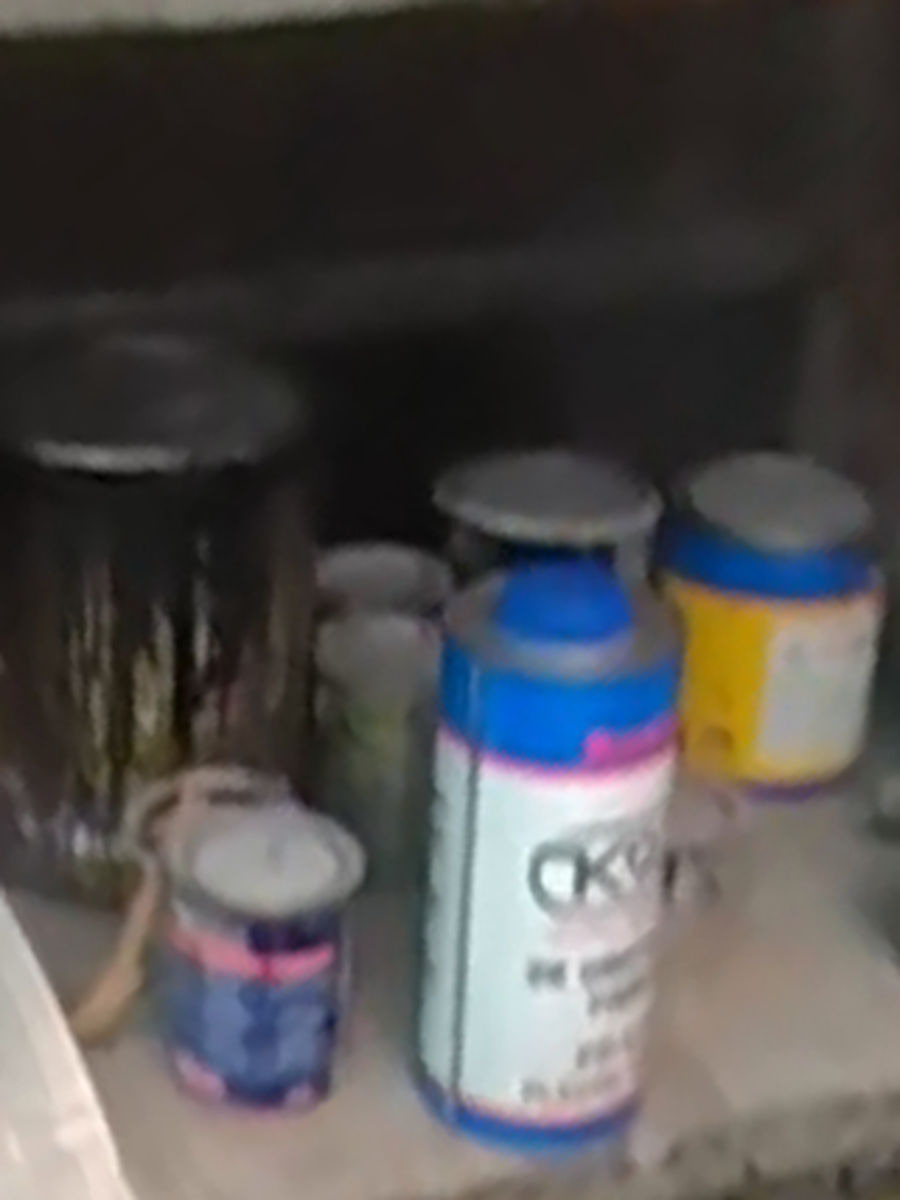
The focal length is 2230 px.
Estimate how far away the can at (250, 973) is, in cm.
86.1
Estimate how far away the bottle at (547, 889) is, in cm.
81.9
